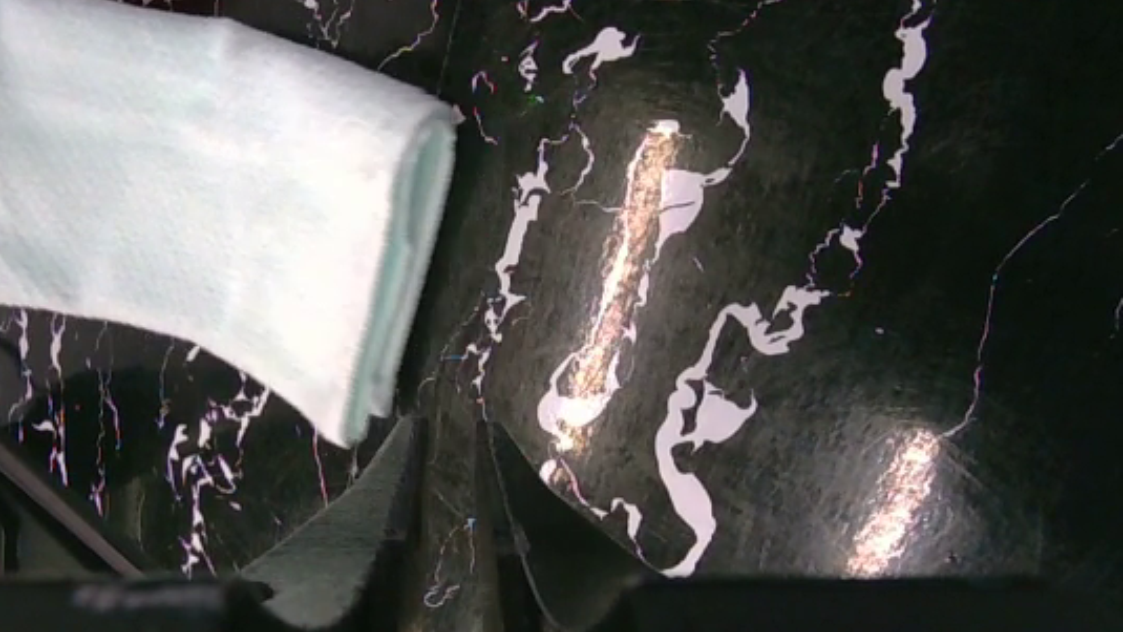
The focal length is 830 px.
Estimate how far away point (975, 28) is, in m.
0.18
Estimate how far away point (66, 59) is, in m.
0.28
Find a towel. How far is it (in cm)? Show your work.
Position in the image: (210, 183)
Opposite edges: (66, 312), (167, 14)
Size in pixels = √((167 - 66)² + (312 - 14)²) = 315 px
Real size ≈ 12.3 cm
Depth = focal length · real size / size in pixels = 830 · 12.3 / 315 = 32.4 cm
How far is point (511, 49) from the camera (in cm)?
25.1
